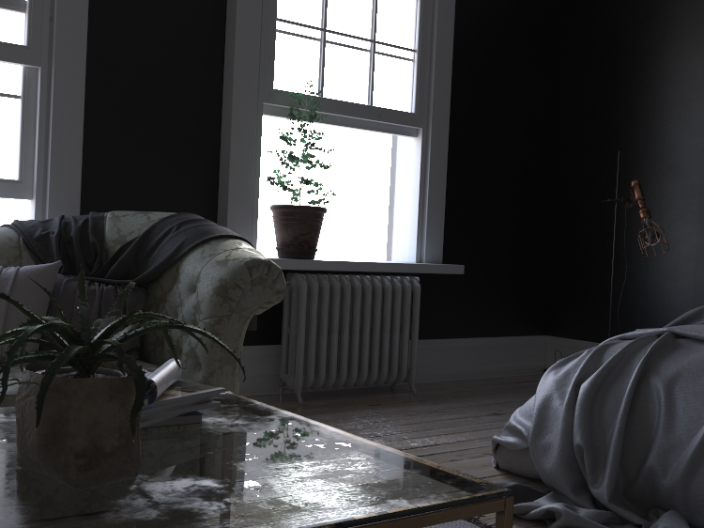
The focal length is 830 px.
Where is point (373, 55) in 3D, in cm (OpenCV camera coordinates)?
(15, -146, 585)

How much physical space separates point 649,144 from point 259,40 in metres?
3.17

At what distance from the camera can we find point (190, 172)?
5.13 m

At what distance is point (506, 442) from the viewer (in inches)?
147

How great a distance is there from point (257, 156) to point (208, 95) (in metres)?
0.49

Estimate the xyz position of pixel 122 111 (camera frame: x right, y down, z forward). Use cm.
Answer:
(-135, -90, 485)

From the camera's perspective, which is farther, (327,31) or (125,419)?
(327,31)

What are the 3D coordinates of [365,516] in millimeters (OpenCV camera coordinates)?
(22, 414, 1369)

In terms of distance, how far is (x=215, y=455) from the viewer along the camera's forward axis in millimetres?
1699

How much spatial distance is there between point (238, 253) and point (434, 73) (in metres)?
3.06

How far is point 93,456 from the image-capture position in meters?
1.42

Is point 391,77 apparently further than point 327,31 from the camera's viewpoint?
Yes

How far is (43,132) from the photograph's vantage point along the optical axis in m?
4.47

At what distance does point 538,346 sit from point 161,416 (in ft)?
18.6

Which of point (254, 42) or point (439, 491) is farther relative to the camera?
point (254, 42)

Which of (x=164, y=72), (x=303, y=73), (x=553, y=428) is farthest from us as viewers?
(x=303, y=73)

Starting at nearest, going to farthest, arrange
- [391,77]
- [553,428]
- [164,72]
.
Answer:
[553,428]
[164,72]
[391,77]

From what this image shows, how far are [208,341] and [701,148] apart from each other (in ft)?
14.2

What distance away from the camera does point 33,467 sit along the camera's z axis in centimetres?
147

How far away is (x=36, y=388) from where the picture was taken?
1.43m

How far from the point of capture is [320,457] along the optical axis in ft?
5.69

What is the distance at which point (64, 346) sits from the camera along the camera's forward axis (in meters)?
1.50

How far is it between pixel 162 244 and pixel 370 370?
2330 millimetres
